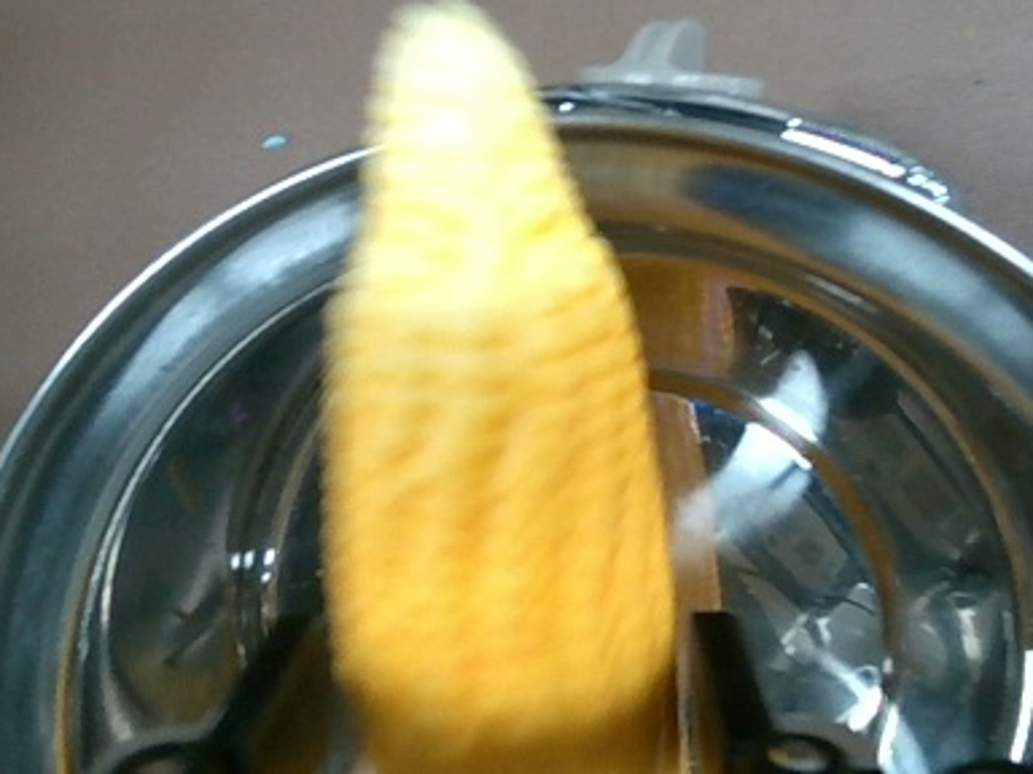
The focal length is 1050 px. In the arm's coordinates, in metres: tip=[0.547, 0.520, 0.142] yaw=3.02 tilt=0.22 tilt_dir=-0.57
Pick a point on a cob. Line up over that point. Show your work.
Cob: pixel (496, 487)
Where the gripper would land: (508, 656)
Error right in the picture ≈ 0.000 m
Error up in the picture ≈ 0.028 m
Picture right, in the arm's axes = (cos(yaw), sin(yaw)) = (cos(3.02), sin(3.02)) = (-0.993, 0.121)
Picture up, in the arm's axes = (-sin(yaw), cos(yaw)) = (-0.121, -0.993)
Move = error right * picture right + error up * picture up = 0.000 * (-0.993, 0.121) + 0.028 * (-0.121, -0.993) = (-0.003, -0.028) m
Target = tip + move = (0.547, 0.520) + (-0.003, -0.028) = (0.544, 0.492) m
Distance to move = sqrt((-0.003)^2 + (-0.028)^2) = 0.028 m
Lined up before moving (within 0.02 m)? 0.028 >= 0.02, so no
